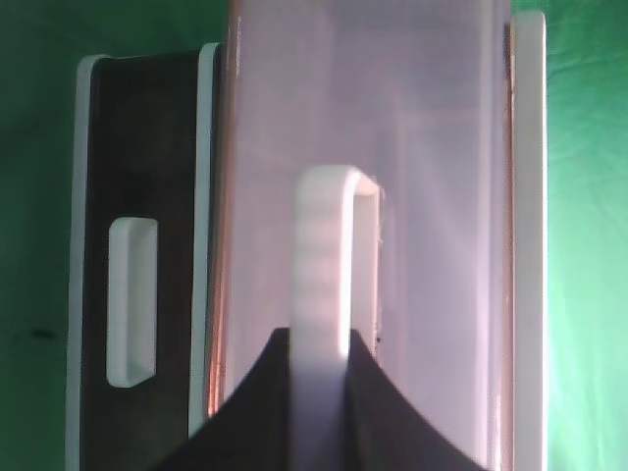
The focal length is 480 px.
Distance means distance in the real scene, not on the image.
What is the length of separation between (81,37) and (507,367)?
13.72 inches

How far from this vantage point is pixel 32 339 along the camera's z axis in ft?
0.980

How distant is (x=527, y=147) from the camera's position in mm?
265

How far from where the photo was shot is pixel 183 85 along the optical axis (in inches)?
12.76

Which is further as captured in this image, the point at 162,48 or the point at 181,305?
the point at 162,48

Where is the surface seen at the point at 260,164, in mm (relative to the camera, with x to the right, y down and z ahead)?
(-34, -33, 294)

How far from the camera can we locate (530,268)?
0.845 feet

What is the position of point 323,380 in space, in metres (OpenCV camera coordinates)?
(0.001, 0.032, 0.094)

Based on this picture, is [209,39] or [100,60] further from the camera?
[209,39]

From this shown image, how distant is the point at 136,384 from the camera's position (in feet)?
0.956

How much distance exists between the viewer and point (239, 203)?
0.297m

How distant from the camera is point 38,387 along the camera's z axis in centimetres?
30.2

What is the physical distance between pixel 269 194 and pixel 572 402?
1.197 feet

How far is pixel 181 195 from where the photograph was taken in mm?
315

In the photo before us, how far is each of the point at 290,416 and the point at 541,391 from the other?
205mm

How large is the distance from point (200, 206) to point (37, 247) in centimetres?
10.4

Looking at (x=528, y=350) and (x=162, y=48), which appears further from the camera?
(x=162, y=48)

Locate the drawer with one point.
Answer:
(432, 196)
